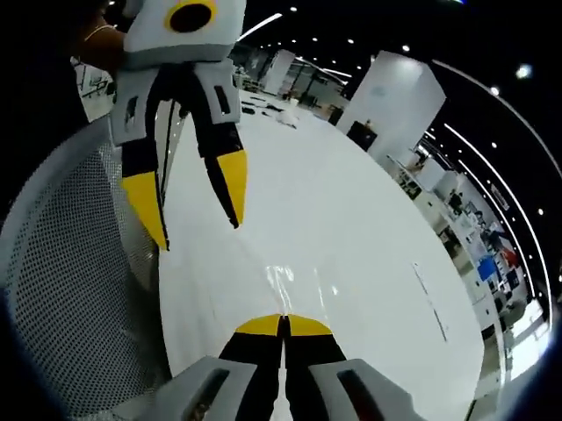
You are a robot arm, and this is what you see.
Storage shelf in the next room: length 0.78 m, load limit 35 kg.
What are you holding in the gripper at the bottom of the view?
Nothing
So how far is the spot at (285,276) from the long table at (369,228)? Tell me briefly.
I get 30.4 centimeters.
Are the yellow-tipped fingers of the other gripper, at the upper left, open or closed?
Open
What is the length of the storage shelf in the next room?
0.78 m
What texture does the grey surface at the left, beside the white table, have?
A fine mesh of small holes
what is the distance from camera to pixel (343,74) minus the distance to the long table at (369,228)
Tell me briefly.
Pixel (343,74) is 379.5 centimeters farther back.
